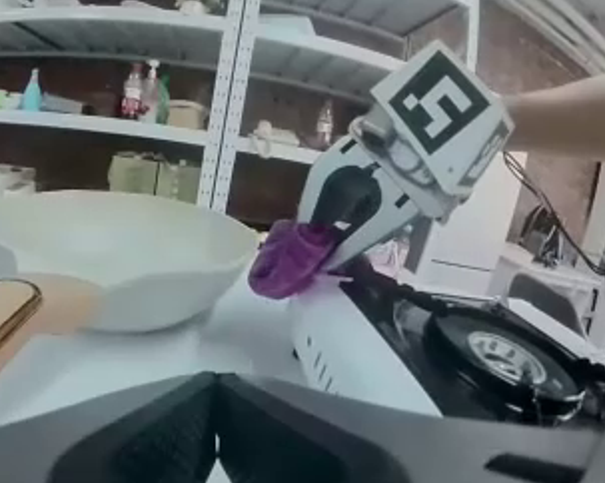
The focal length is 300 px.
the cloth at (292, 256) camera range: 24 cm
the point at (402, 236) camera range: 144 cm
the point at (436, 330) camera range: 23 cm
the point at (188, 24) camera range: 87 cm
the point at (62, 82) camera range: 124 cm
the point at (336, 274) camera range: 30 cm
